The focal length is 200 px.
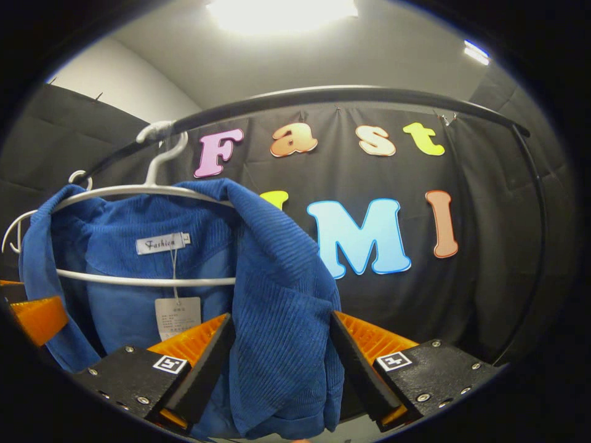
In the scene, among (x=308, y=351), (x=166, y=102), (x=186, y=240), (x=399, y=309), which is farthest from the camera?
(x=166, y=102)

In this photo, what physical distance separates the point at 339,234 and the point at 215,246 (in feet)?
1.773

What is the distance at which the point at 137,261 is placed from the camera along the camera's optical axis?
13.6 cm

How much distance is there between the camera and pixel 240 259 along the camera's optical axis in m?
0.167

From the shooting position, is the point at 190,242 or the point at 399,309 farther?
the point at 399,309

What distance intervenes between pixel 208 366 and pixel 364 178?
2.593ft

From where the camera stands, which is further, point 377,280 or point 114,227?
point 377,280

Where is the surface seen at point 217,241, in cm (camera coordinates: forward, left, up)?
(18.2, 7.6, -2.2)

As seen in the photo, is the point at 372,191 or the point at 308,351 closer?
the point at 308,351

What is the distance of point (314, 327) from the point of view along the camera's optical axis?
0.124 meters

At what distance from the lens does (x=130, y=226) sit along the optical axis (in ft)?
0.461

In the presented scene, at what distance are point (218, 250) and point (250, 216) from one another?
66mm

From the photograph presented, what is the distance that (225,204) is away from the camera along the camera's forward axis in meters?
0.179

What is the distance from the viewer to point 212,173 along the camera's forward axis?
0.858 m

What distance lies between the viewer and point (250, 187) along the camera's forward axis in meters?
0.798

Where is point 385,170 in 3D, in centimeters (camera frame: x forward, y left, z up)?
(73.5, -37.7, 23.9)

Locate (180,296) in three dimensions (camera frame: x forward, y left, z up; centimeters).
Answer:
(15.2, 10.9, -8.2)

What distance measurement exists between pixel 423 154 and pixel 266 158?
750 mm

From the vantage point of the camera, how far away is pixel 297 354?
0.112 metres

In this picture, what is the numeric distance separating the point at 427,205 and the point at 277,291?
2.484 feet

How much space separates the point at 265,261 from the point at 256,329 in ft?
0.202

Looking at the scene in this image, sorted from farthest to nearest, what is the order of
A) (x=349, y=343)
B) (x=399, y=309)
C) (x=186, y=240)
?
(x=399, y=309), (x=186, y=240), (x=349, y=343)

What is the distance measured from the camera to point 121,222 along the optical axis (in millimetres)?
138
